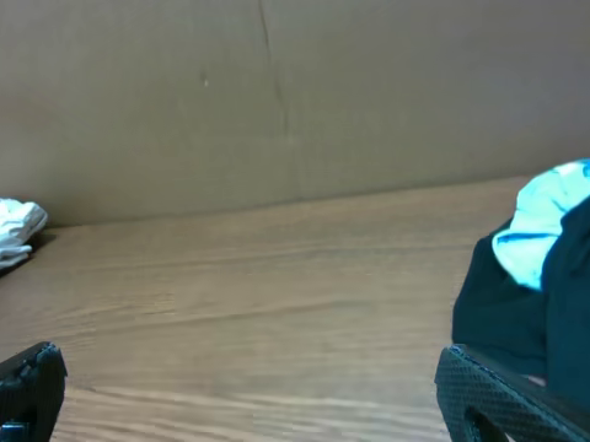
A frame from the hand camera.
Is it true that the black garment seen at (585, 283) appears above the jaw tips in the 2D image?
Yes.
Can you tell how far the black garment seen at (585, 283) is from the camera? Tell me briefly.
It's 311 mm away.
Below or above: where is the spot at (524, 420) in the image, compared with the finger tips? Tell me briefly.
The spot at (524, 420) appears below the finger tips in the image.
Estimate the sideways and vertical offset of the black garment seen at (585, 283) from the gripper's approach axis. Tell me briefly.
Go 264 mm to the right and 104 mm down.
